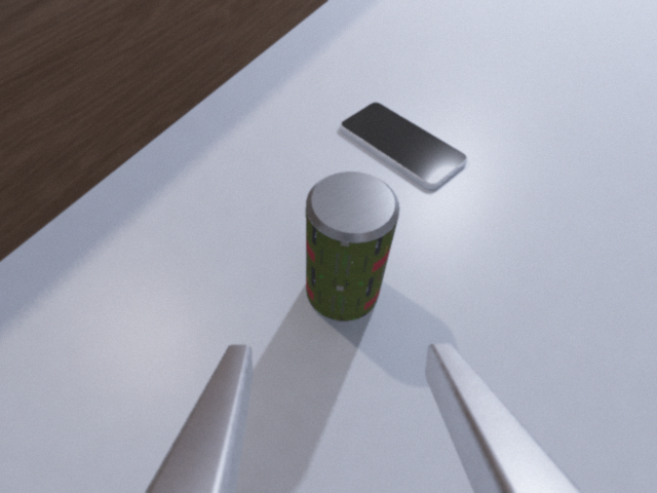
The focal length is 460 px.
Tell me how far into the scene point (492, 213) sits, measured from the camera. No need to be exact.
0.48 meters
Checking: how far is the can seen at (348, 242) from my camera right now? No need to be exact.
0.31 meters
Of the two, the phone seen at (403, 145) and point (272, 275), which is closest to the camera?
point (272, 275)
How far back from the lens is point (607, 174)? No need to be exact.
0.52 meters
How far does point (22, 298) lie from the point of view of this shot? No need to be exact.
0.40 meters
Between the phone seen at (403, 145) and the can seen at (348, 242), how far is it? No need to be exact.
0.26 meters
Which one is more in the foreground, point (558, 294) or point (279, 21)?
point (558, 294)
